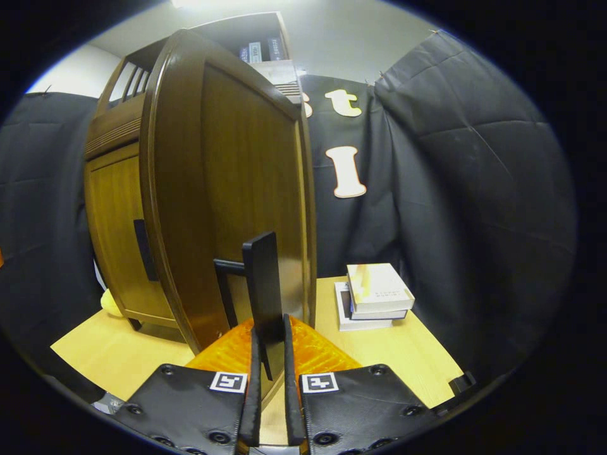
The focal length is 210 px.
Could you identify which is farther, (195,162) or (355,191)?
(355,191)

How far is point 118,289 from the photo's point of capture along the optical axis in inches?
13.91

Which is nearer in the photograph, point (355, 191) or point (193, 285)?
point (193, 285)

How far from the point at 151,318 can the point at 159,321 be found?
27 mm

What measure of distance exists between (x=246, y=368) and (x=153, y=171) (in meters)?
0.128

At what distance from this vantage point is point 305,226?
0.354 meters

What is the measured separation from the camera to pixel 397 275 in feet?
2.077

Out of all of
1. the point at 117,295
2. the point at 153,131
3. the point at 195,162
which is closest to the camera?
the point at 153,131

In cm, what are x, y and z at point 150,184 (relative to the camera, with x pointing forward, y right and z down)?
(9.0, -8.6, -2.9)

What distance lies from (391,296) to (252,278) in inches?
21.44

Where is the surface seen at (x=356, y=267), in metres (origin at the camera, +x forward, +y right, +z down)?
(0.775, 0.212, 0.177)

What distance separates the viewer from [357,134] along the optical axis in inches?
42.08

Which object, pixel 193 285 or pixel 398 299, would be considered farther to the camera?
pixel 398 299

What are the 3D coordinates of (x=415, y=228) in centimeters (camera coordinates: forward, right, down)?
(88.7, 55.0, 0.2)

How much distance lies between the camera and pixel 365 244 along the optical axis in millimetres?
1144

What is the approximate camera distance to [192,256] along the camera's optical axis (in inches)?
4.93

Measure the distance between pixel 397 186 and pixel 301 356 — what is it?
1088mm

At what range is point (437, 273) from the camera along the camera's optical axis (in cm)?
75.2

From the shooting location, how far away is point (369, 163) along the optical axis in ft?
3.559

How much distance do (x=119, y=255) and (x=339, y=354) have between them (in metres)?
0.519

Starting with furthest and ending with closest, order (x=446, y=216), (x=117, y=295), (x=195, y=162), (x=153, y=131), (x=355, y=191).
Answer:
(x=355, y=191) → (x=446, y=216) → (x=117, y=295) → (x=195, y=162) → (x=153, y=131)

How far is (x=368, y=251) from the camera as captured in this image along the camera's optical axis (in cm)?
114.6

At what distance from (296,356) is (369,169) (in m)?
1.164
